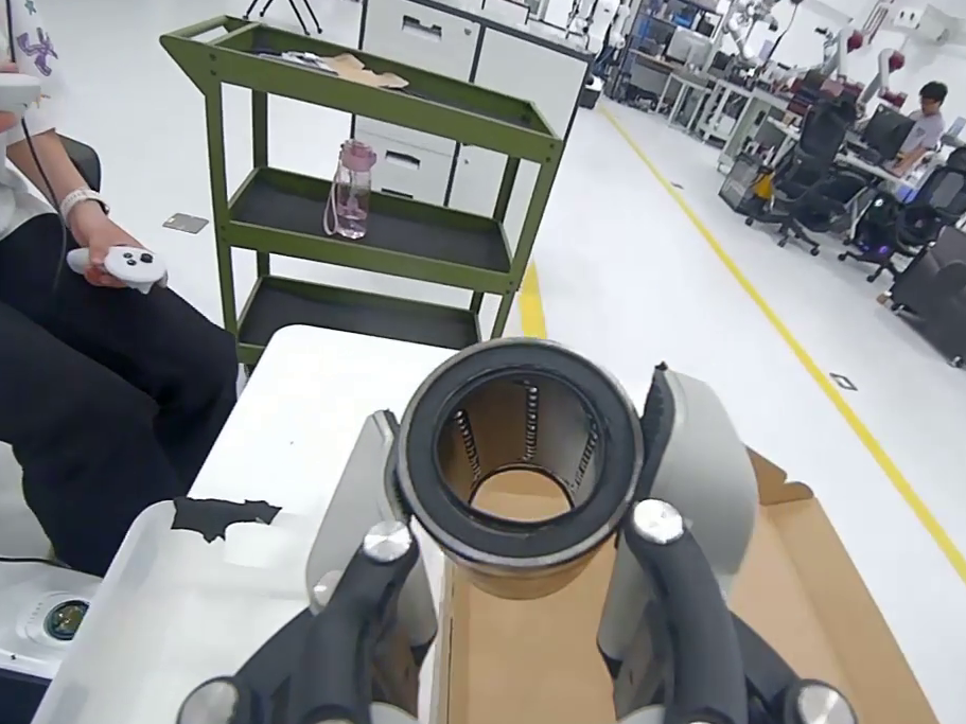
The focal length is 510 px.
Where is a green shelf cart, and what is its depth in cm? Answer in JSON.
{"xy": [273, 212], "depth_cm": 114.6}
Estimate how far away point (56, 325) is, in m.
0.628
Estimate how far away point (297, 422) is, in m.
0.528
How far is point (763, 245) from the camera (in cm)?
346.6
